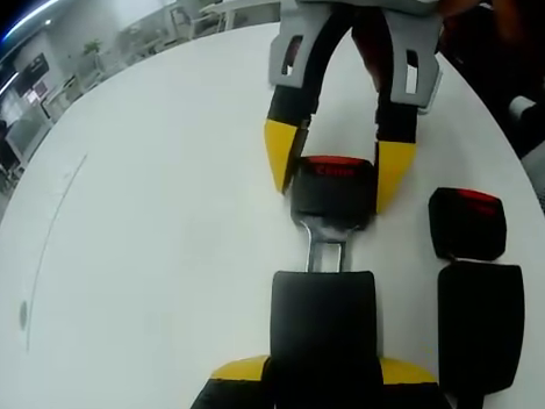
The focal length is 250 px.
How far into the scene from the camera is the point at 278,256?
154 millimetres

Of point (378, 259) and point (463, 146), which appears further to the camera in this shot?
point (463, 146)

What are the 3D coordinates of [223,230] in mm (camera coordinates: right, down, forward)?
(-35, 18, 172)

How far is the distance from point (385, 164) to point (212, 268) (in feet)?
0.416

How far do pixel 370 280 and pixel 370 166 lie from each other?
0.247 ft

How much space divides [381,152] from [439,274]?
0.255 feet

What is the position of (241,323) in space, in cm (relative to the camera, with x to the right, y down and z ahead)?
(-2.1, 7.1, 13.6)

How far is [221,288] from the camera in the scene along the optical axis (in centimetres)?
15.0

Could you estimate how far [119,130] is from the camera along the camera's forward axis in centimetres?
30.0

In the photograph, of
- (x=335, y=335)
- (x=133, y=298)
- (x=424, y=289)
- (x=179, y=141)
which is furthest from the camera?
(x=179, y=141)

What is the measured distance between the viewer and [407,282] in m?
0.129

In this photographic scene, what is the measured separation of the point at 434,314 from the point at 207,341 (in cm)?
14.2

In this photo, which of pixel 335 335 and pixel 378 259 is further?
pixel 378 259

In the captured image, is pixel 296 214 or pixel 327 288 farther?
pixel 296 214

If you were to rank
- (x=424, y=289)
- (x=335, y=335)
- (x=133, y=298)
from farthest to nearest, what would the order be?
(x=133, y=298), (x=424, y=289), (x=335, y=335)

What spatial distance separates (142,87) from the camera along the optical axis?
0.376 meters

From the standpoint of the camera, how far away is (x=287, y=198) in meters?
0.178

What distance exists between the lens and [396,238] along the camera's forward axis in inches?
5.76

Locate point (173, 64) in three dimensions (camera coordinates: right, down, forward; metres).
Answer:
(-0.207, -0.281, 0.408)

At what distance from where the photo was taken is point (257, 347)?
0.126m

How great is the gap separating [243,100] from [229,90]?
1.61 inches

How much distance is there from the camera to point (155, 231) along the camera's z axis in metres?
0.185

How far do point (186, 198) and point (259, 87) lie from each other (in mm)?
165
